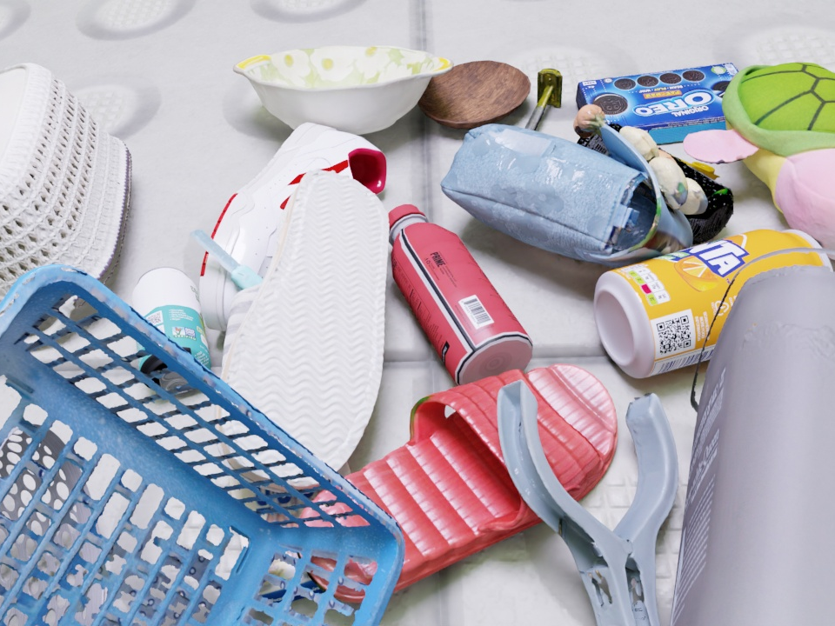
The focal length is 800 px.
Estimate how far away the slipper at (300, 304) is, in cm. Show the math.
Edges: (347, 175), (287, 434)
Real span parallel to the image plane ~ 19.1 cm
Span in pixels = sqrt((347 - 287)**2 + (434 - 175)**2) = 266 px
Distance from the camera = focal length * real span / span in pixels = 800 * 19.1 / 266 = 57.4 cm
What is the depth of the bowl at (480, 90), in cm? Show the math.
Edges: (421, 109), (528, 78)
Real span parallel to the image plane ~ 11.3 cm
Span in pixels = sqrt((528 - 421)**2 + (109 - 78)**2) = 111 px
Distance from the camera = focal length * real span / span in pixels = 800 * 11.3 / 111 = 81.4 cm
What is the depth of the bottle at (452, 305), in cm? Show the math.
Edges: (392, 210), (501, 373)
Real span parallel to the image plane ~ 15.3 cm
Span in pixels = sqrt((501 - 392)**2 + (373 - 210)**2) = 196 px
Distance from the camera = focal length * real span / span in pixels = 800 * 15.3 / 196 = 62.4 cm
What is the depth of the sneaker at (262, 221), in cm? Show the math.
Edges: (201, 312), (383, 153)
Real span parallel to the image plane ~ 20.4 cm
Span in pixels = sqrt((383 - 201)**2 + (312 - 153)**2) = 242 px
Distance from the camera = focal length * real span / span in pixels = 800 * 20.4 / 242 = 67.4 cm
